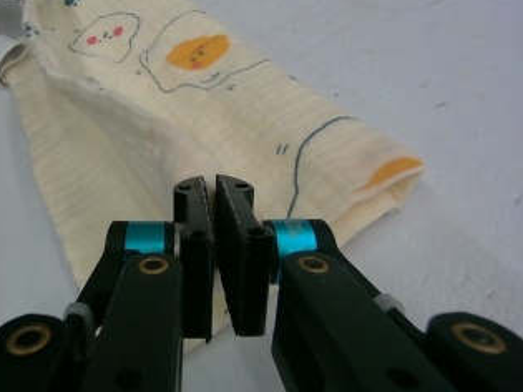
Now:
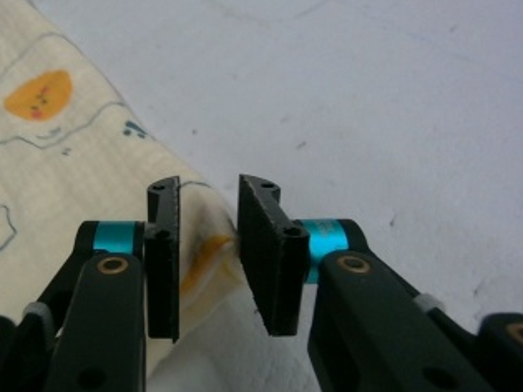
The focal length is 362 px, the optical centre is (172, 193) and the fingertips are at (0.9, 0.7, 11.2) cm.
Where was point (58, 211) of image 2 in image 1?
[229, 133]
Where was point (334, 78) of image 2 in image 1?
[469, 53]
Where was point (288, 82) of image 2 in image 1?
[423, 56]
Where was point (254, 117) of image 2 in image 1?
[393, 83]
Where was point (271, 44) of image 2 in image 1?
[403, 27]
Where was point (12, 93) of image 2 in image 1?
[171, 51]
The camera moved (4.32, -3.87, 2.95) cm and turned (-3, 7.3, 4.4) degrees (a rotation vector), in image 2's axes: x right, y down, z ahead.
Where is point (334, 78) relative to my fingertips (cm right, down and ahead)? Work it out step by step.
Same point in image 1: (469, 53)
Lens distortion: small
With the camera's turn undone = (469, 53) rotated by (3, -7.3, -4.4) degrees = (393, 25)
Parallax in x = 393 - 334 = 59 px
Pixels from centre = 393 - 172 = 221 px
Depth = (focal length * move right - pixels from centre * move ahead) / parallax = (362 * 4.32 - 221 * 2.95) / 59 = (1563.84 - 651.95) / 59 = 911.89 / 59 = 15.5 cm
Right of the camera = (x - centre x) * depth / focal length = (334 - 172) * 15.5 / 362 = 6.9 cm
Down from the camera = (y - centre y) * depth / focal length = (78 - 193) * 15.5 / 362 = -4.9 cm
From the fingertips = (right, down, depth) - fingertips = (6.9, -4.9, 15.5) - (0.9, 0.7, 11.2) = (6.0, -5.6, 4.3) cm
Between the fingers? no
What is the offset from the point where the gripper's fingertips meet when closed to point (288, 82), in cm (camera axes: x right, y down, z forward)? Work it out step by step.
Same point in image 1: (423, 56)
Lens distortion: small
With the camera's turn undone = (423, 56) rotated by (3, -7.3, -4.4) degrees = (353, 29)
Parallax in x = 353 - 288 = 65 px
Pixels from centre = 353 - 172 = 181 px
Depth = (focal length * move right - pixels from centre * move ahead) / parallax = (362 * 4.32 - 181 * 2.95) / 65 = (1563.84 - 533.95) / 65 = 1029.89 / 65 = 15.8 cm
Right of the camera = (x - centre x) * depth / focal length = (288 - 172) * 15.8 / 362 = 5.1 cm
Down from the camera = (y - centre y) * depth / focal length = (82 - 193) * 15.8 / 362 = -4.8 cm
From the fingertips = (right, down, depth) - fingertips = (5.1, -4.8, 15.8) - (0.9, 0.7, 11.2) = (4.2, -5.5, 4.6) cm
Between the fingers? no
